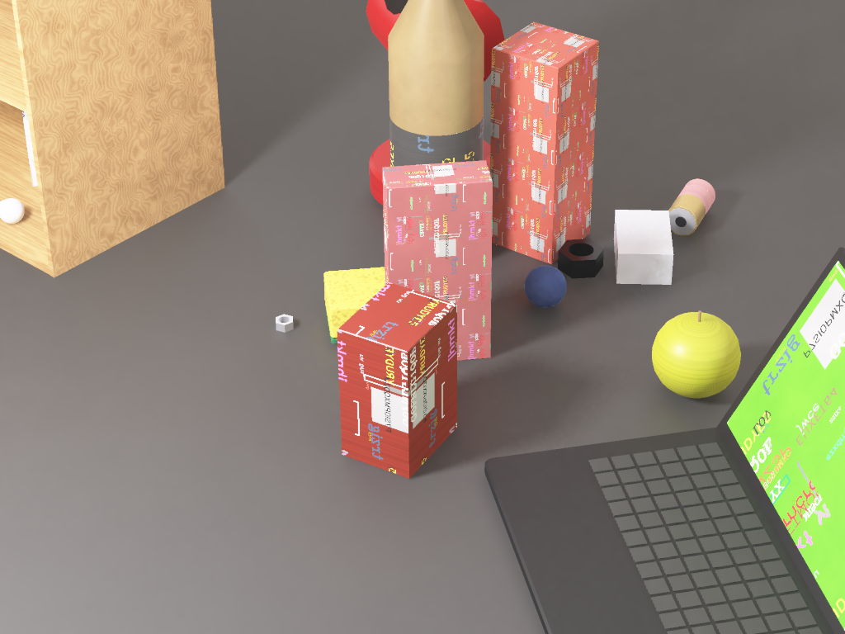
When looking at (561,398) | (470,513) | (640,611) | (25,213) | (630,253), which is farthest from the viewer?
(25,213)

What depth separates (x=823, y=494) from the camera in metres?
1.456

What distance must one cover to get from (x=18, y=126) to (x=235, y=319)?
45.9 cm

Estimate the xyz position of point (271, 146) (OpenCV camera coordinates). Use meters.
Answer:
(-0.163, -0.184, 2.049)

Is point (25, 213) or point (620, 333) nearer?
point (620, 333)

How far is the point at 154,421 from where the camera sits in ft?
5.384

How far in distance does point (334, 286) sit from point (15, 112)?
1.825 ft

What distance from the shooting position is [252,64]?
2214mm

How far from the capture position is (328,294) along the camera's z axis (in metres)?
1.733

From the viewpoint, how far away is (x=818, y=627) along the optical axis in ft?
4.599

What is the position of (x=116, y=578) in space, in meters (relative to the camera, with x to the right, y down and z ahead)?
(-0.237, 0.203, 1.473)

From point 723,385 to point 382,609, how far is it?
1.264ft

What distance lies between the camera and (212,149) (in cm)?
194.0

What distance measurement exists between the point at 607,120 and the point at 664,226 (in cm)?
28.5

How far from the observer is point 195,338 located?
5.726 ft

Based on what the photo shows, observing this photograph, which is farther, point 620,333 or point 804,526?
point 620,333

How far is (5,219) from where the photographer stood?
6.215ft
